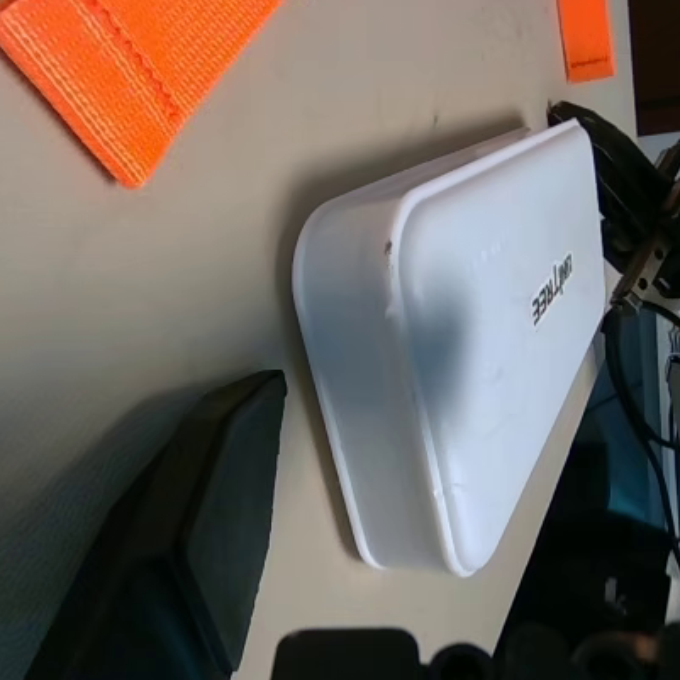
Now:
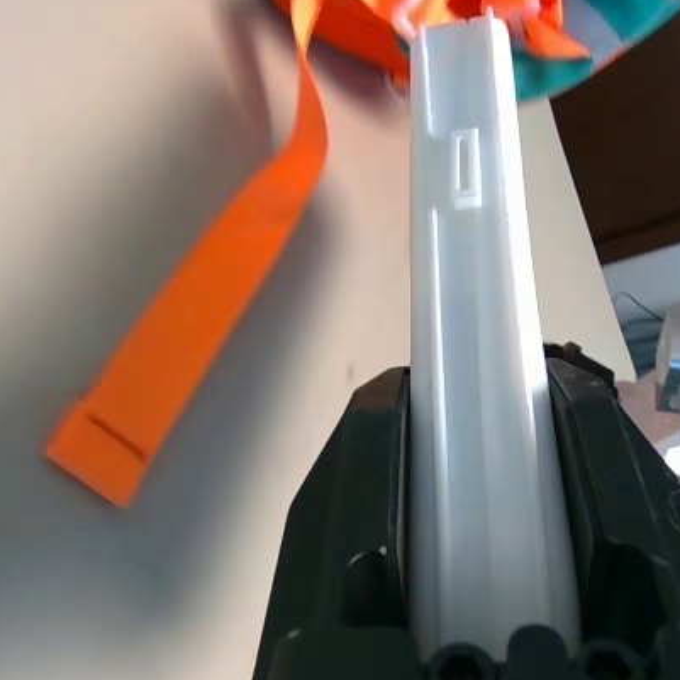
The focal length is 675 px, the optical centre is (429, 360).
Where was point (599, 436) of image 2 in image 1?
on the gripper
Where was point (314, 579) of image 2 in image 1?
on the gripper
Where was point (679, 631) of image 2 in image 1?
on the gripper
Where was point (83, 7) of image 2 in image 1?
out of view
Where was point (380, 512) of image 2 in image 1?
on the gripper
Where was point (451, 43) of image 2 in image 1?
out of view
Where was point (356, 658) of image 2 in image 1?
on the gripper
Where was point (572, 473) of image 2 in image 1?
on the gripper
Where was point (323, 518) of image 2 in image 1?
on the gripper
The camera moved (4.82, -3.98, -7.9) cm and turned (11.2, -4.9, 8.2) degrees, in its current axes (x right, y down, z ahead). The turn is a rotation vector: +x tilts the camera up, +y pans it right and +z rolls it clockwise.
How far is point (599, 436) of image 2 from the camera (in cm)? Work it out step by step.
Same point in image 1: it moves with the camera, so can't triangulate
Depth ≈ 9.4 cm
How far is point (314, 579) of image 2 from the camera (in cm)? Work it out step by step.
Same point in image 1: it moves with the camera, so can't triangulate
Depth ≈ 7.4 cm
